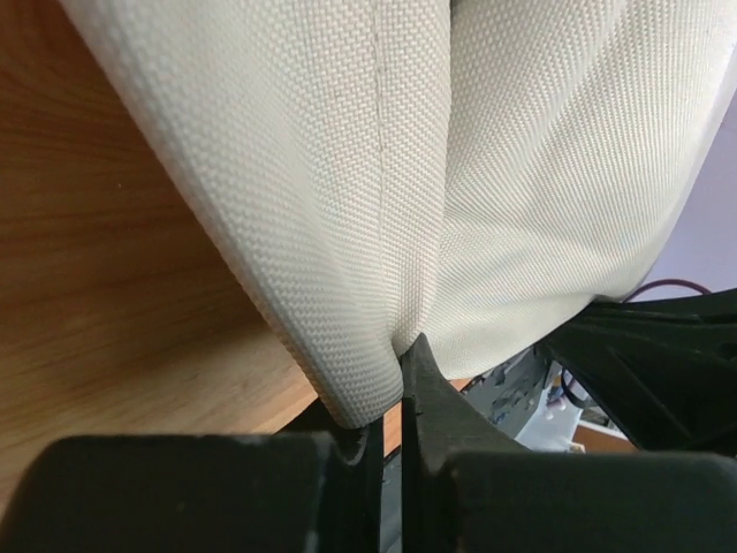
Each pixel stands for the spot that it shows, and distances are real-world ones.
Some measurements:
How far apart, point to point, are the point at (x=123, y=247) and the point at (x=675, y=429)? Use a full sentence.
The distance separating the point at (x=123, y=247) and the point at (x=675, y=429) is roughly 212mm.
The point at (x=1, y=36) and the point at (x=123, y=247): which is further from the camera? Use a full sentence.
Given the point at (x=1, y=36) and the point at (x=123, y=247), the farther one from the lens is the point at (x=123, y=247).
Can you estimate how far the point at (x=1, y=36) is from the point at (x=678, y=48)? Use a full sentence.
The distance of the point at (x=678, y=48) from the point at (x=1, y=36) is about 128mm.
